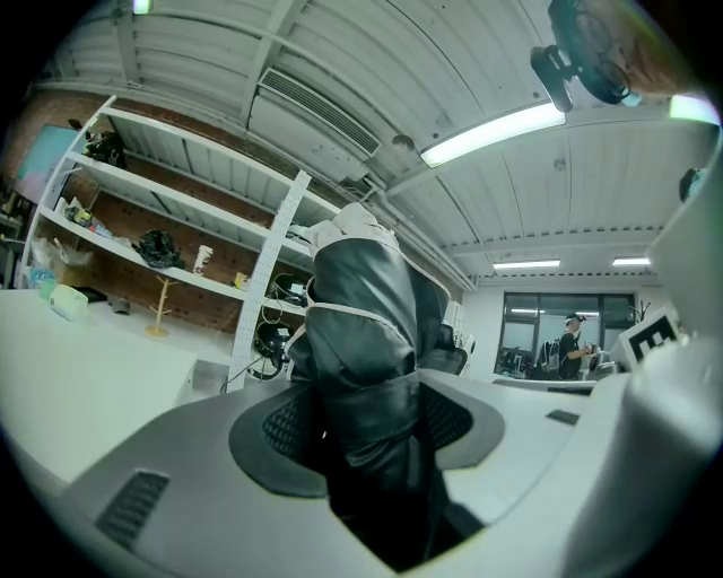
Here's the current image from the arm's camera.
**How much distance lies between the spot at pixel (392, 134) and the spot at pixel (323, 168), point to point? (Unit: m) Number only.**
0.80

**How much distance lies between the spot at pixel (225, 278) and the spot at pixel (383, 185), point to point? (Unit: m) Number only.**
1.96

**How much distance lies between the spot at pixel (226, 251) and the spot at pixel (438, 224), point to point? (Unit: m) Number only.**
2.86

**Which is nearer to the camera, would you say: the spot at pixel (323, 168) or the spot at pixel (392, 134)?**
spot at pixel (392, 134)

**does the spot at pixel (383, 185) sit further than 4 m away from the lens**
no

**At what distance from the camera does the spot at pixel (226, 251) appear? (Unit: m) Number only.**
1.28

